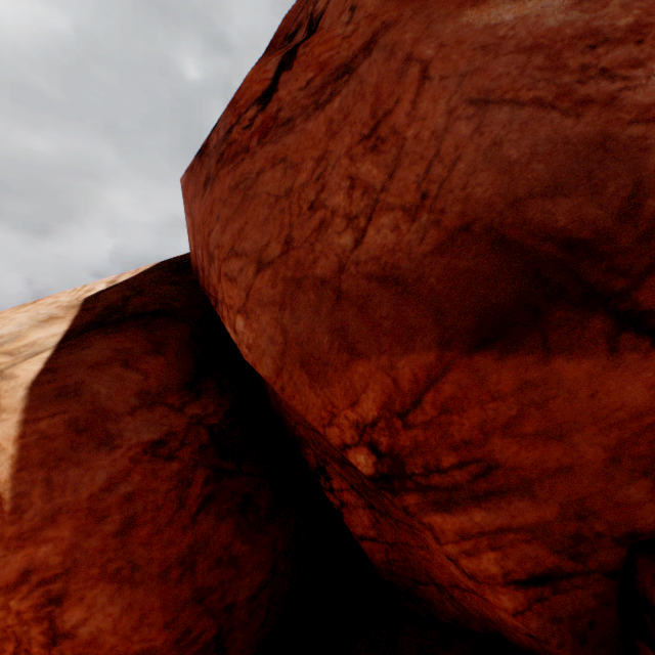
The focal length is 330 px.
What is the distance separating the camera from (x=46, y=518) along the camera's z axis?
4.96 metres

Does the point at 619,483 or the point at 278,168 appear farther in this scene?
the point at 278,168

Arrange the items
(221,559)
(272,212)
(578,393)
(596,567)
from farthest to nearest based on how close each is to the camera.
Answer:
1. (221,559)
2. (272,212)
3. (596,567)
4. (578,393)

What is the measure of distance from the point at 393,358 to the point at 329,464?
343cm

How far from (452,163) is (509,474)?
137 inches

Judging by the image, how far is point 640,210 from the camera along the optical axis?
266 centimetres

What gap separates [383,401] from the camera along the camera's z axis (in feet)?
13.2

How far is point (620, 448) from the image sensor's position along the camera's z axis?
321cm

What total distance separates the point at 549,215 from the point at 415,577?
6162 mm

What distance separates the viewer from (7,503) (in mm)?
4949

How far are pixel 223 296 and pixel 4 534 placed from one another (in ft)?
15.6

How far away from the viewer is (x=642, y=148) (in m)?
2.67

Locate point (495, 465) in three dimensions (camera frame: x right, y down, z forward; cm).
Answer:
(185, 151, 359)

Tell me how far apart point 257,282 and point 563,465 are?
4563mm

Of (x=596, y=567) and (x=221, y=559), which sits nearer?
(x=596, y=567)

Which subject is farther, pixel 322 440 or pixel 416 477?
pixel 322 440

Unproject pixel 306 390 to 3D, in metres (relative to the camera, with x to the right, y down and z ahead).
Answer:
(-0.31, 0.93, 4.83)

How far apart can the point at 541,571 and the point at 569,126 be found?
475 centimetres

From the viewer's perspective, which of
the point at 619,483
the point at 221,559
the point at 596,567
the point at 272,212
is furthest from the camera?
the point at 221,559

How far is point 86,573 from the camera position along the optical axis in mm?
4871

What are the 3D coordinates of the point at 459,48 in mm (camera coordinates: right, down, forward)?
(1531, -3247, 3812)

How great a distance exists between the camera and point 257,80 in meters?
6.07

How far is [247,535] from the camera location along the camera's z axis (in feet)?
20.4
